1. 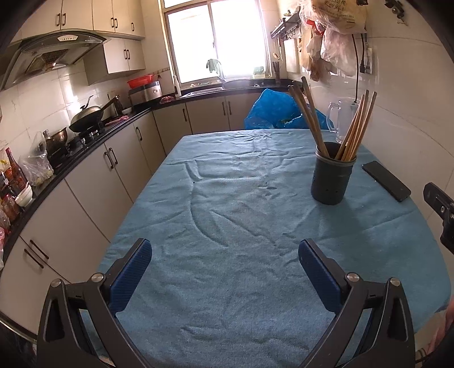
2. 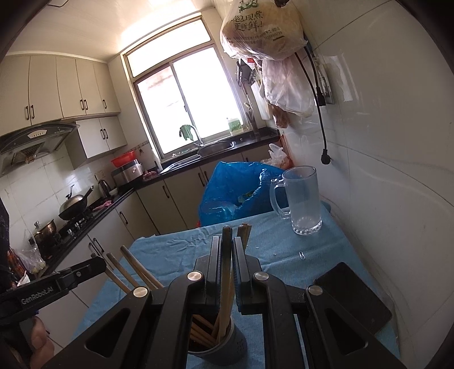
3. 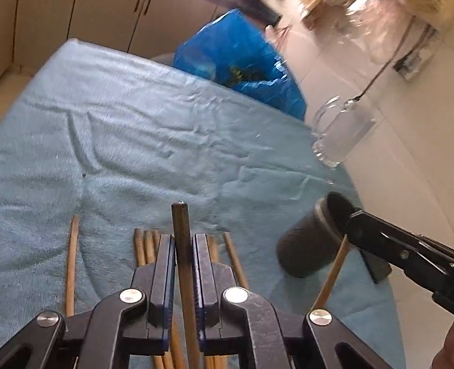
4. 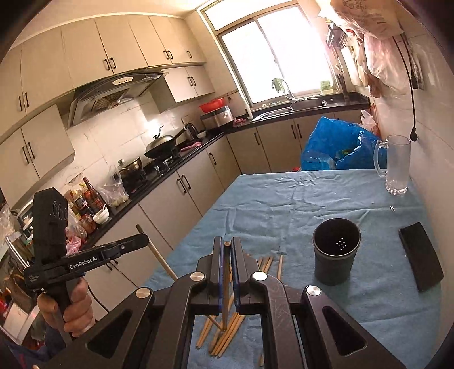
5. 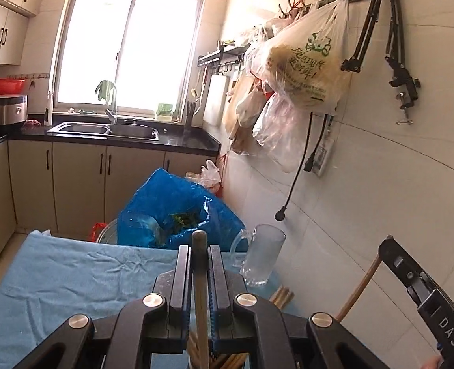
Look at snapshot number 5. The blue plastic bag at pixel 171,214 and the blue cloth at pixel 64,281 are 52.5 centimeters apart.
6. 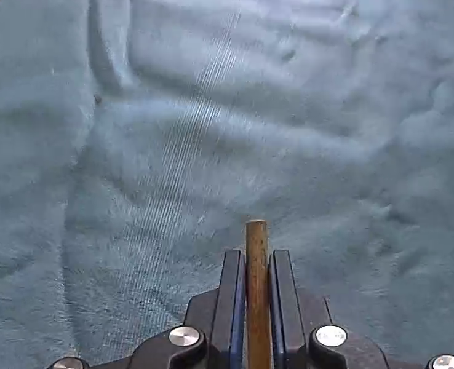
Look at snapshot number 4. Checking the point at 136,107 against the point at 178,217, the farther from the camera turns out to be the point at 136,107.
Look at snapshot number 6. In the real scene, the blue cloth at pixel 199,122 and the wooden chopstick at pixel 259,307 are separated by 12.4 centimeters, point to point.
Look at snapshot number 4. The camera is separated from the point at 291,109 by 147.1 centimeters.
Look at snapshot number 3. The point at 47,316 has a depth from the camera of 6.1 centimeters.
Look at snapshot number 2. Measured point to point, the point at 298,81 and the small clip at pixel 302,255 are 52.8 centimeters apart.
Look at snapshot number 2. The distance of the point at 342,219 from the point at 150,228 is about 169.1 centimeters.
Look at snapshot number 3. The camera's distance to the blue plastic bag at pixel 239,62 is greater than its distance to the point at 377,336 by 47.1 centimeters.
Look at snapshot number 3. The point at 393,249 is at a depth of 12.2 centimeters.
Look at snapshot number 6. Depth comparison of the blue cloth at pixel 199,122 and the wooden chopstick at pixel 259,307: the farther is the blue cloth.
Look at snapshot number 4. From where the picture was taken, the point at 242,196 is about 62.6 centimeters away.
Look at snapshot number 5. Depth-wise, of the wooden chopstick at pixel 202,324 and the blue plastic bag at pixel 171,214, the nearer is the wooden chopstick.
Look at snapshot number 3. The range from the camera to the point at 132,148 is 34.8 centimeters.
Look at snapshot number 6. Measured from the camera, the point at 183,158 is 19.4 centimeters away.
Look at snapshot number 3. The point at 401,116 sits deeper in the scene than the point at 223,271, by 52.8 centimeters.
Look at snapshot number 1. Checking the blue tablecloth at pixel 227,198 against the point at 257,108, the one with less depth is the blue tablecloth at pixel 227,198.
